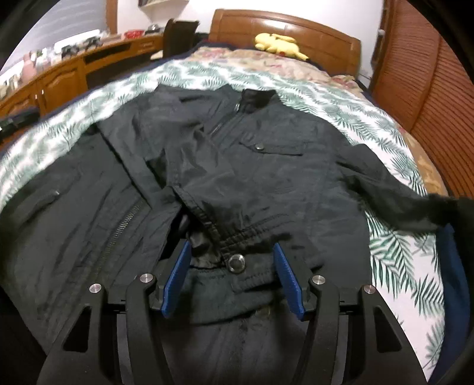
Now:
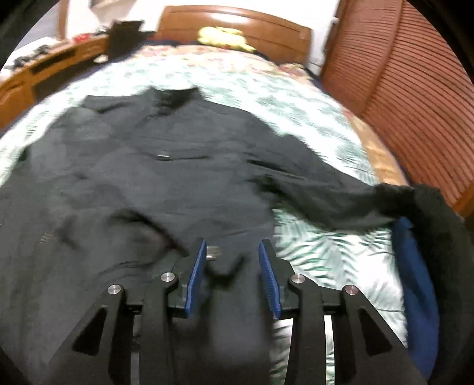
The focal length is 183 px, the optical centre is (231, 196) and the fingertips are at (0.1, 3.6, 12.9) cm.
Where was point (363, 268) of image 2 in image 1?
[416, 265]
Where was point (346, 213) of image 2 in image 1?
[408, 215]
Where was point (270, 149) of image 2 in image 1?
[352, 154]
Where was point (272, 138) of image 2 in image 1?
[351, 145]
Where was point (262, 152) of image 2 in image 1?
[347, 156]
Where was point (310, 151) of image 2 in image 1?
[379, 160]
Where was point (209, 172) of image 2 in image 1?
[306, 167]
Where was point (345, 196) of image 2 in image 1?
[408, 200]
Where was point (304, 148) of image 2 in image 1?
[376, 157]
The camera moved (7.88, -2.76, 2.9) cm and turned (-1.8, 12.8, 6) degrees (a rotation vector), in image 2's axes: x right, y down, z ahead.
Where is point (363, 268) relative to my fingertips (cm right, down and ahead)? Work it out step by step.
In image 1: (416, 265)
Lens distortion: too large to triangulate
Estimated depth ≈ 19.2 cm
Right of the camera ≈ 18.6 cm
Down from the camera ≈ 10.1 cm
From the fingertips = (right, down, depth) - fingertips = (18.6, 10.1, 19.2) - (0.1, 3.6, 12.9) = (18.5, 6.5, 6.3) cm
Is that point where the fingertips would close? no
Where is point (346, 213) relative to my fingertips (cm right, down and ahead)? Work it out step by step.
In image 1: (408, 215)
Lens distortion: too large to triangulate
Estimated depth ≈ 22.6 cm
Right of the camera ≈ 16.8 cm
Down from the camera ≈ 2.5 cm
From the fingertips = (right, down, depth) - fingertips = (16.8, 2.5, 22.6) - (0.1, 3.6, 12.9) = (16.7, -1.1, 9.7) cm
Is that point where the fingertips would close? no
